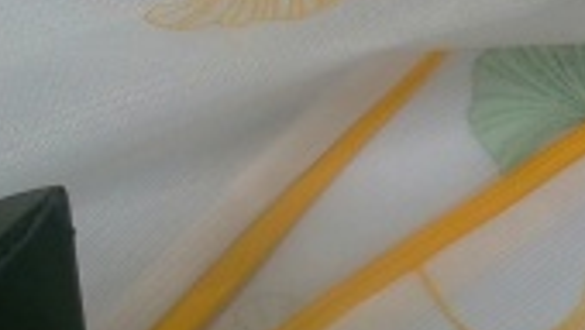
3D distance between pixel column 8, row 177 and the yellow zipper at column 424, row 249 ... 8.3 centimeters
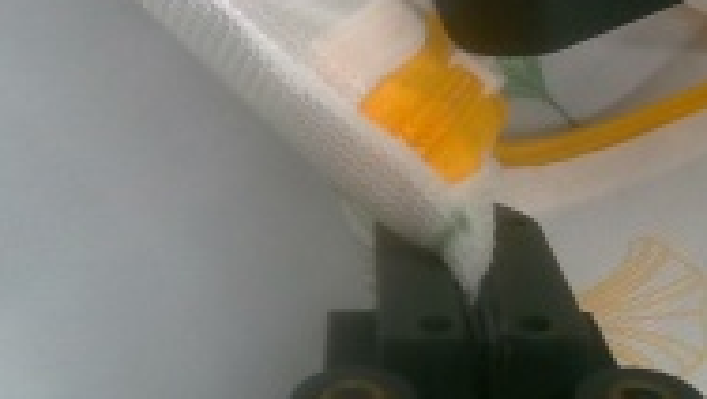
3D distance between pixel column 445, row 205 and the orange zipper at column 705, row 88 ... 10.5 centimeters
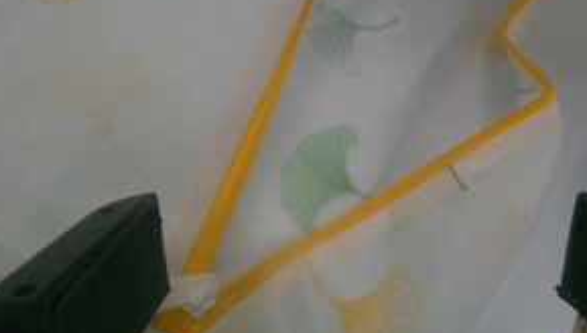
3D distance between pixel column 63, row 108 and the yellow zipper at column 240, row 169 ... 6.7 centimeters
